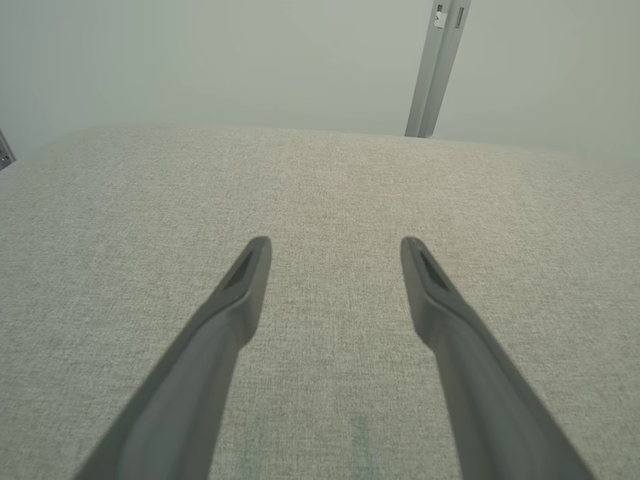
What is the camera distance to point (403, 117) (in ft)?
2.236

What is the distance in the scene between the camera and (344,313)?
196mm

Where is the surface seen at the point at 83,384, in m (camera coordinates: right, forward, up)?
(-0.116, 0.161, -0.071)

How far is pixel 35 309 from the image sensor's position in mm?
187

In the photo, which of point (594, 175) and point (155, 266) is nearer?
point (155, 266)

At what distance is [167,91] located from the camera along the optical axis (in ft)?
2.127

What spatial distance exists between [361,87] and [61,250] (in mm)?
585

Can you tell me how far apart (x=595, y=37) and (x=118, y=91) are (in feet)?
3.071

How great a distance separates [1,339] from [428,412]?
0.228 metres

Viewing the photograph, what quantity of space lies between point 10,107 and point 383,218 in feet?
2.817

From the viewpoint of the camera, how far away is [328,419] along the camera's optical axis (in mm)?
157

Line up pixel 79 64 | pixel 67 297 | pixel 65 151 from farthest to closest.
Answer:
1. pixel 79 64
2. pixel 65 151
3. pixel 67 297

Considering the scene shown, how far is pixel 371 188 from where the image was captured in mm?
294

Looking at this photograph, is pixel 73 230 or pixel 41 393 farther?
pixel 73 230

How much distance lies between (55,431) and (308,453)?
115 millimetres

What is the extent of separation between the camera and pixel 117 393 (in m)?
0.159

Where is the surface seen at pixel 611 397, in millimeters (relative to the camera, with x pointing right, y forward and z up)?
(156, 168, -85)

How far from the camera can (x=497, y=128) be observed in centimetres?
69.7

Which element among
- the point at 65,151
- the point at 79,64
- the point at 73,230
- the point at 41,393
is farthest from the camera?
the point at 79,64

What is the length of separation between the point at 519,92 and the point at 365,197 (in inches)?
22.99

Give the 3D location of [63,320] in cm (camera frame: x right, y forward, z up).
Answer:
(-14.5, 18.3, -4.5)

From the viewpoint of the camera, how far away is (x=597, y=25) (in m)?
0.562

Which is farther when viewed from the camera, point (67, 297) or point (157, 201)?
point (157, 201)
